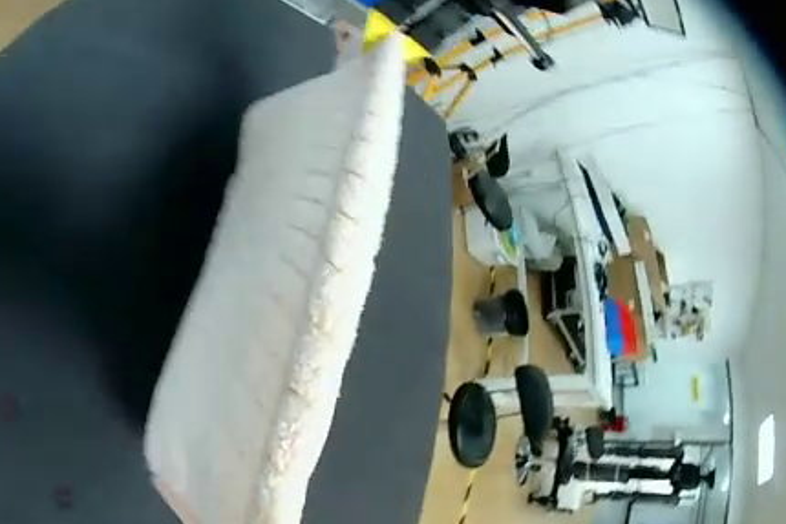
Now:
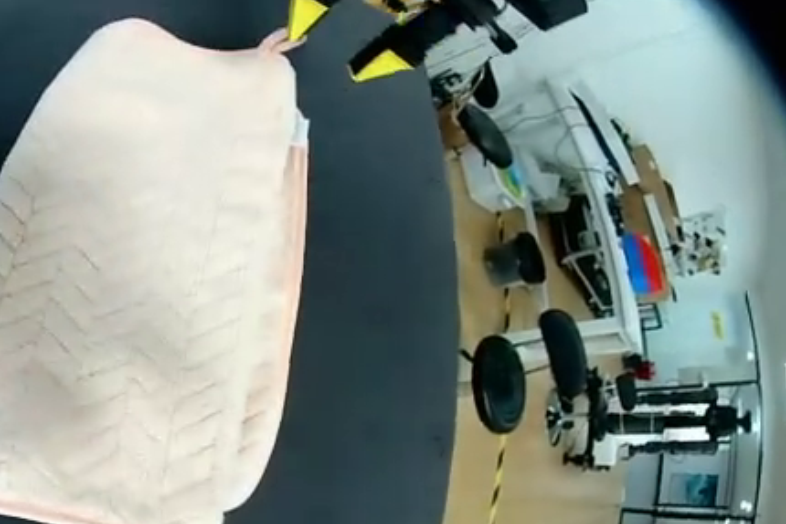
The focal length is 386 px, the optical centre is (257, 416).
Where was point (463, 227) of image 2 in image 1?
[458, 277]
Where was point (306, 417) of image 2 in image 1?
[341, 436]
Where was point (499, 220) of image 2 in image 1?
[492, 274]
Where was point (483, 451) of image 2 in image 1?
[453, 484]
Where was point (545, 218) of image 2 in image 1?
[537, 275]
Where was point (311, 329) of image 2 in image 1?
[350, 379]
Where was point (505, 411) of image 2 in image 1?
[475, 449]
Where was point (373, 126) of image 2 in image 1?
[405, 224]
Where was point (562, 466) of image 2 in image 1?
[526, 505]
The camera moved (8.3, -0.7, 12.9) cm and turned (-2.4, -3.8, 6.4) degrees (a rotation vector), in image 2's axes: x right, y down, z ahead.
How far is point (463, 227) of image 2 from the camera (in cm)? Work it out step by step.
In image 1: (458, 277)
Lens distortion: too large to triangulate
Depth: about 151.2 cm
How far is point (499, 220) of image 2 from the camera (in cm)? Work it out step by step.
In image 1: (492, 274)
Lens distortion: too large to triangulate
Depth: about 168.6 cm
